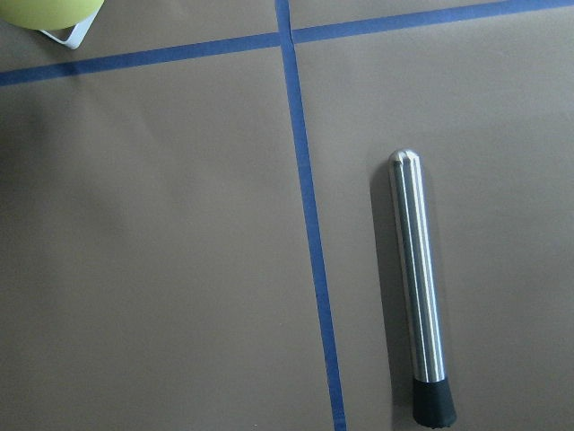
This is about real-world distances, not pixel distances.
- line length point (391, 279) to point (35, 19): 283 millimeters
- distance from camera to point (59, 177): 311 millimeters
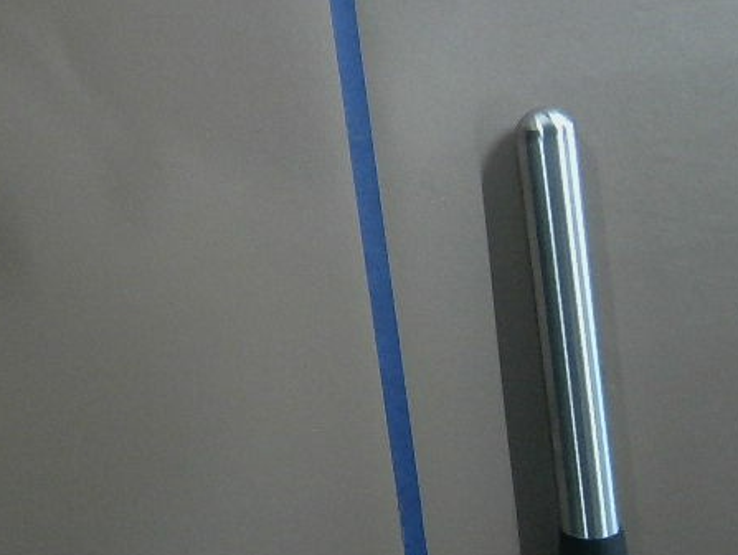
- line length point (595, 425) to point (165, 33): 234 millimeters
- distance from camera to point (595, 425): 320 millimeters
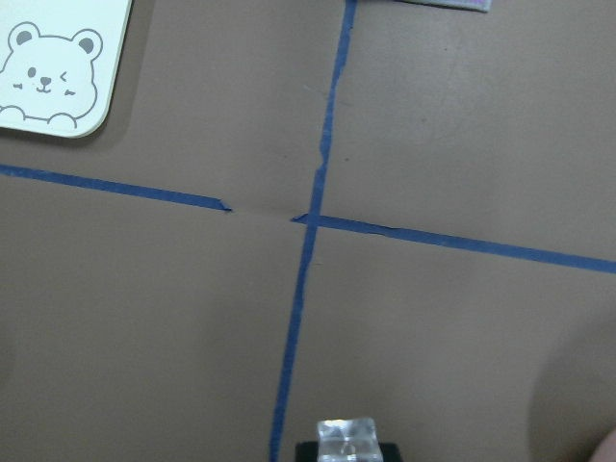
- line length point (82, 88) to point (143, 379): 279 millimeters
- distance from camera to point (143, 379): 394 millimeters
